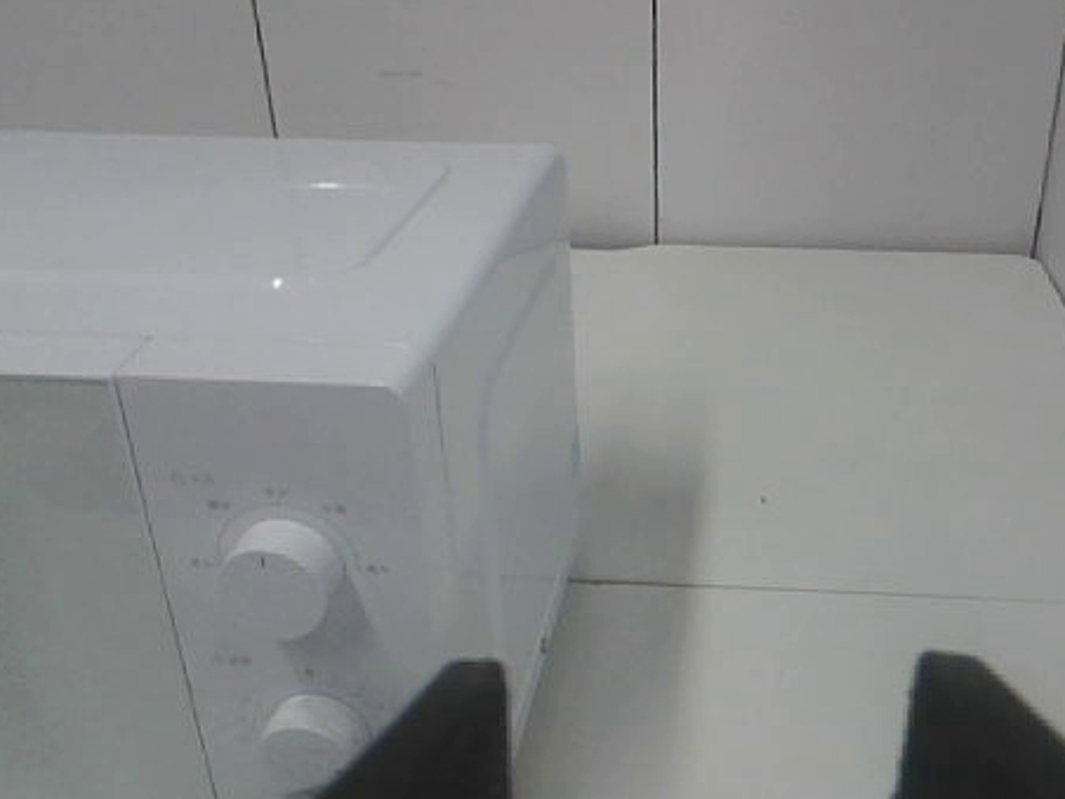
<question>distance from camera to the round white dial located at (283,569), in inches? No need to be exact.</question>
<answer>about 15 inches</answer>
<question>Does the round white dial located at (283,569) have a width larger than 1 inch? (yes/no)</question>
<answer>yes</answer>
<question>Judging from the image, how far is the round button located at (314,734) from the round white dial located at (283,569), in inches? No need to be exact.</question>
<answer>about 3 inches</answer>
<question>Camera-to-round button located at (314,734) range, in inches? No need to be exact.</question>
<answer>about 16 inches</answer>
